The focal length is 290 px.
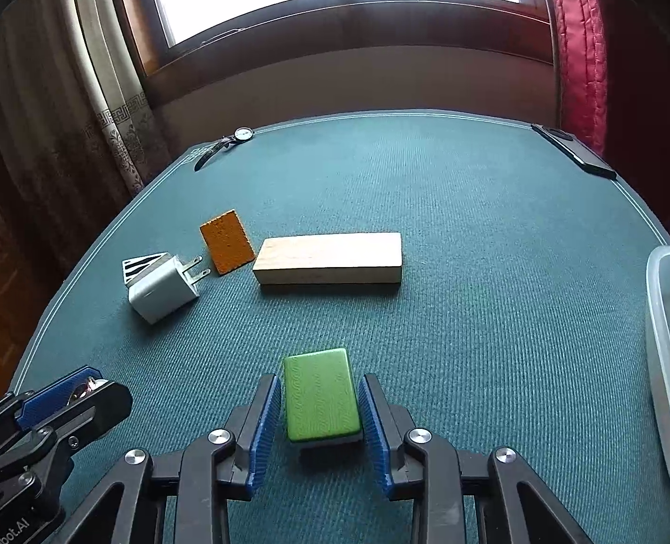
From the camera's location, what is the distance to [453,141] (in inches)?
12.21

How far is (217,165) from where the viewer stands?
0.384 meters

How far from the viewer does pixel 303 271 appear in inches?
6.69

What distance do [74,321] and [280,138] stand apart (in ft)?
1.208

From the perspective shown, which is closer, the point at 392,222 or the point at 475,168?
the point at 392,222

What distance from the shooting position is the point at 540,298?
0.471ft

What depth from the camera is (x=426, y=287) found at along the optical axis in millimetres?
163

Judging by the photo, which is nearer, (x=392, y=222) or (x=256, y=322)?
(x=256, y=322)

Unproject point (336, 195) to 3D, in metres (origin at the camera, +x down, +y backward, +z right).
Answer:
(-0.067, -0.248, 0.001)

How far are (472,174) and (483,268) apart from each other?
0.129 meters

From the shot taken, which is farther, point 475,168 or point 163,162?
point 163,162

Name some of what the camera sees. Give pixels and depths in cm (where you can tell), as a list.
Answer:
- white charger (163, 288): 16.6 cm
- wristwatch (226, 146): 42.3 cm
- clear plastic bowl (665, 332)
- orange block (227, 241): 20.1 cm
- dark phone (575, 155)
- green block (321, 401): 10.6 cm

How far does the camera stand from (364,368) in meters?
0.134

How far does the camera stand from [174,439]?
118 millimetres

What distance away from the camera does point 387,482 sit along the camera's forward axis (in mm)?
61

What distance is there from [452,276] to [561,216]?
0.141 m

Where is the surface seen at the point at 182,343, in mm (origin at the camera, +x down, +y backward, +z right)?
(43, -163, -97)

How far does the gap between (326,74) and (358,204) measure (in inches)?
19.74
